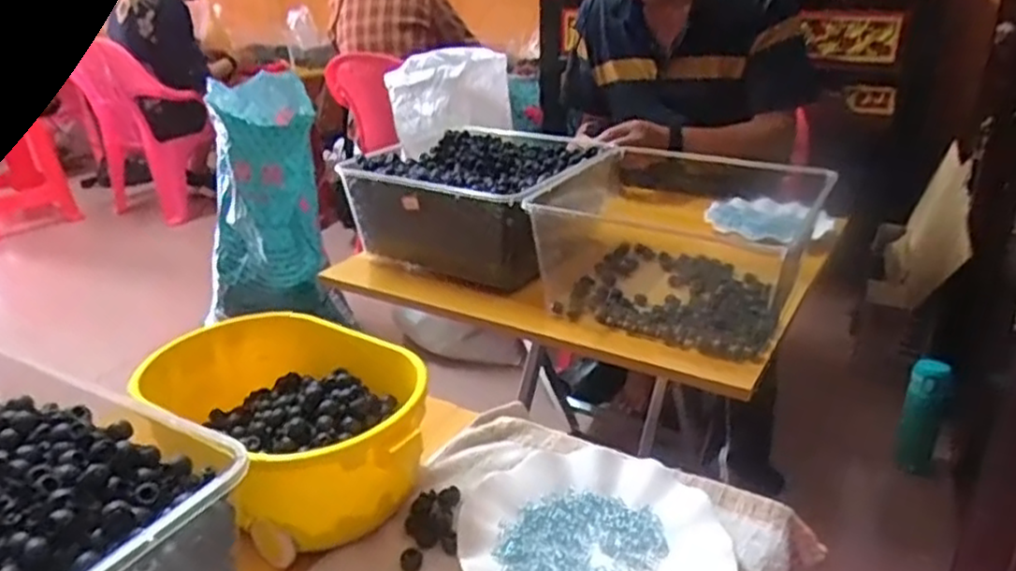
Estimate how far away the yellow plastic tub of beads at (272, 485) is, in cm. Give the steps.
Edges: (203, 327), (372, 532)
Real size ≈ 21.4 cm
Apparent size = √((372 - 203)² + (532 - 327)²) = 266 px
Focal length ≈ 720 px
Distance from the camera = focal length × real size / apparent size = 720 × 21.4 / 266 = 57.9 cm
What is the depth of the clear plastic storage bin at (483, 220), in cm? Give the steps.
Edges: (337, 170), (598, 152)
Real size ≈ 38.0 cm
Apparent size = √((598 - 337)² + (170 - 152)²) = 262 px
Distance from the camera = focal length × real size / apparent size = 720 × 38.0 / 262 = 104.4 cm
